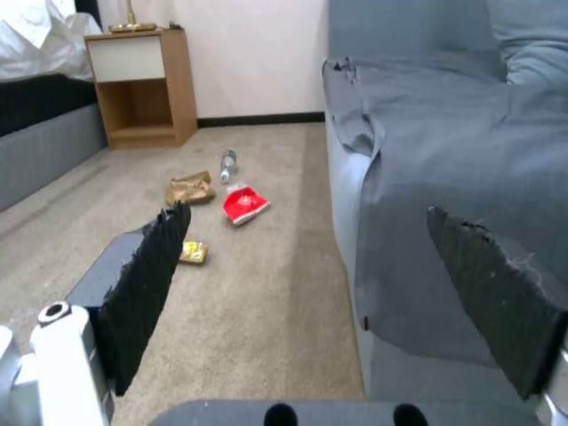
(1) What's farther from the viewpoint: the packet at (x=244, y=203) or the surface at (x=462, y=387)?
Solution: the packet at (x=244, y=203)
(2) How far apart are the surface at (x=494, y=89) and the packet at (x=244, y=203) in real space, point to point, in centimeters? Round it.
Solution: 68 centimeters
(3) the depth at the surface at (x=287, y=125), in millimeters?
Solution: 1767 millimeters
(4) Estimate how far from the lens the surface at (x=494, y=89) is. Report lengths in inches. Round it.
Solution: 21 inches
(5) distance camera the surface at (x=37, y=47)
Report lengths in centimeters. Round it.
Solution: 114 centimeters
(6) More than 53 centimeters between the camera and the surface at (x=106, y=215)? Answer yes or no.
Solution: yes
